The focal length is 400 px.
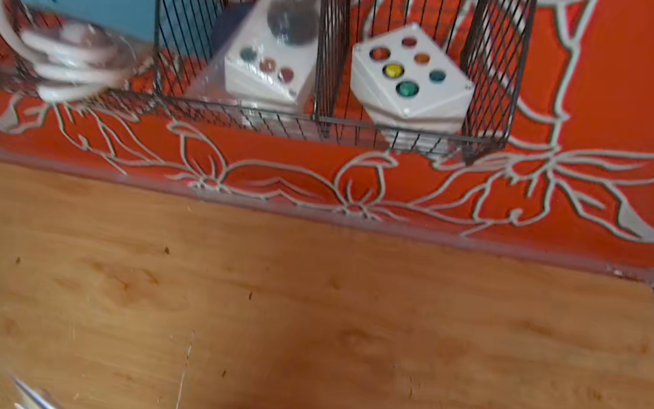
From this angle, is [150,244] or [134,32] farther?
[150,244]

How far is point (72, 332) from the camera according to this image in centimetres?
49.0

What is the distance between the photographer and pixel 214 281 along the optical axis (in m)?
0.540

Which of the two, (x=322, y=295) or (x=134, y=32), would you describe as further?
(x=322, y=295)

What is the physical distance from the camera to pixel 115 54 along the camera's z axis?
0.265 metres

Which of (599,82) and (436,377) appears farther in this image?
(436,377)

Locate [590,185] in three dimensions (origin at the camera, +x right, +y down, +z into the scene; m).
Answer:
(0.307, -0.019, 0.507)

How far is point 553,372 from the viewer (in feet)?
1.601

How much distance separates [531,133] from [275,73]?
12.49 inches

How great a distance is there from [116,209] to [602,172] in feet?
2.141

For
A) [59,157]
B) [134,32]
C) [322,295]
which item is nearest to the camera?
[134,32]

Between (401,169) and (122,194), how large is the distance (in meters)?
0.433

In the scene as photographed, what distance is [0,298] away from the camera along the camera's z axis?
51.2cm

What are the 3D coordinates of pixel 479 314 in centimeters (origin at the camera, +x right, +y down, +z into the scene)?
(19.3, 13.4, 52.6)

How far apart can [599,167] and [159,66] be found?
0.472m

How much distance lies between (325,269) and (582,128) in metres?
0.327

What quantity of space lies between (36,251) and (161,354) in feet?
0.856

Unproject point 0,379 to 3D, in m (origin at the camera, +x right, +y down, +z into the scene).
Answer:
(-0.409, 0.204, 0.451)

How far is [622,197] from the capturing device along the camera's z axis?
1.677ft

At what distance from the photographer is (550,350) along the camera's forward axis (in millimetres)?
504

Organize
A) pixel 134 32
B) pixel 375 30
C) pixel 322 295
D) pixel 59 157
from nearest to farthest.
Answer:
pixel 134 32 → pixel 375 30 → pixel 322 295 → pixel 59 157

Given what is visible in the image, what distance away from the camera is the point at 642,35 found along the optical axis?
0.371 meters

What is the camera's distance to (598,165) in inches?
19.07
